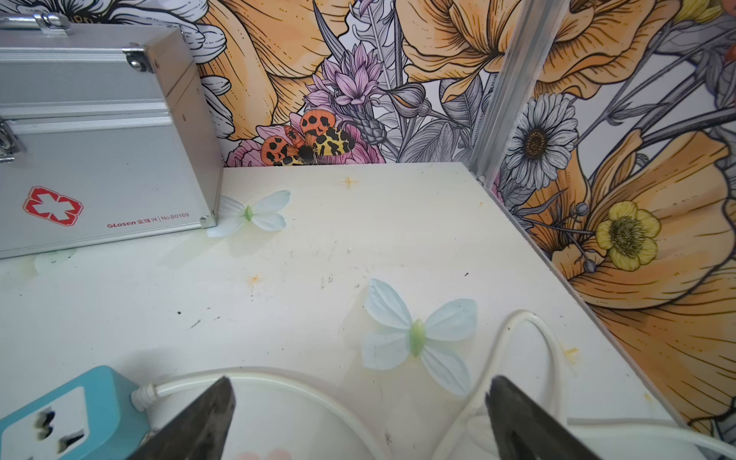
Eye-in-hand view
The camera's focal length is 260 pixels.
Find the left/right offset of the blue power strip at pixel column 82, row 422 relative to the tips of the gripper.

Around 16.0 cm left.

How far must the end effector move forward until its tips are level with the blue power strip at pixel column 82, row 422?

About 2.4 cm along the axis.

wrist cam: the blue power strip at pixel column 82, row 422 above or below the jaws' center line, how far

That's 6.4 cm down, gripper frame.

